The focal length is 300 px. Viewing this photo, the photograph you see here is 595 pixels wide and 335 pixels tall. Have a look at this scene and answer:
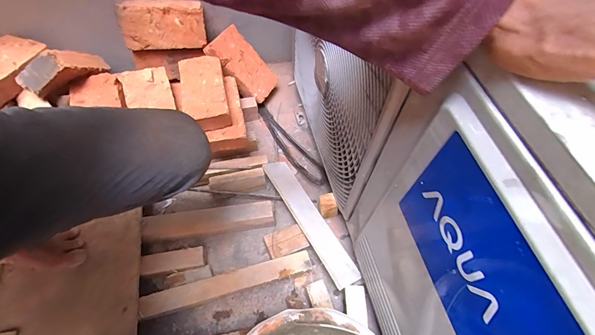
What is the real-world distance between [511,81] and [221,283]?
54.8 centimetres

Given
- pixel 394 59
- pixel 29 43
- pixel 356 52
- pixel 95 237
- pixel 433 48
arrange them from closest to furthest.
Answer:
pixel 433 48
pixel 394 59
pixel 356 52
pixel 95 237
pixel 29 43

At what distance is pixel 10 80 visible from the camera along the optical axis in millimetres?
600

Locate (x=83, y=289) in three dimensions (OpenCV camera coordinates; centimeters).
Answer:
(-40.4, 23.1, 56.3)

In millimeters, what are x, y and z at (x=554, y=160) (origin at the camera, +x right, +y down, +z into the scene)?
(148, -4, 172)

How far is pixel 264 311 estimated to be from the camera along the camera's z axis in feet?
2.000

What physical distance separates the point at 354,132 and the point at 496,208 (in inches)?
10.88

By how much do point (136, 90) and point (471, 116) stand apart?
0.679 meters

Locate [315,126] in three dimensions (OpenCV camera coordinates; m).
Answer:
(0.043, -0.100, 0.717)

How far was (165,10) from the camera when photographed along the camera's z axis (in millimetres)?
669

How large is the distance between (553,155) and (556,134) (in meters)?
0.012

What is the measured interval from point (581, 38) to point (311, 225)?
54.5cm

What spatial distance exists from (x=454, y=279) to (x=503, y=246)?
3.30 inches

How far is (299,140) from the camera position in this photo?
2.671 feet

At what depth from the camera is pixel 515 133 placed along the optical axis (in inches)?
7.54

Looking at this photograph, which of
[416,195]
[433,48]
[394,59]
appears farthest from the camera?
[416,195]

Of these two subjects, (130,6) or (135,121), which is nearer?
(135,121)

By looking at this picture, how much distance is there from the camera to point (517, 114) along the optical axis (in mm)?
189

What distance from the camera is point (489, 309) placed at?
235 mm

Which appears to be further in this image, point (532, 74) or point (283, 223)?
point (283, 223)

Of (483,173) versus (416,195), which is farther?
(416,195)

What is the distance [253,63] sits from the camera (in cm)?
79.9

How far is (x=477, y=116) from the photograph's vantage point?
0.215m
